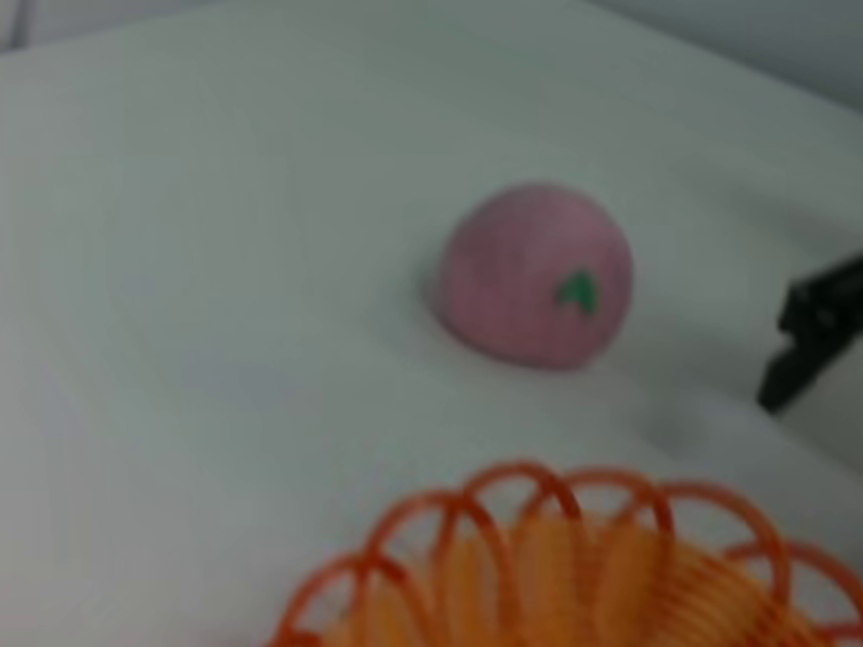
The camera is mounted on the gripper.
| the peach camera depth | 41.9 cm. |
| the peach width estimate | 6.2 cm. |
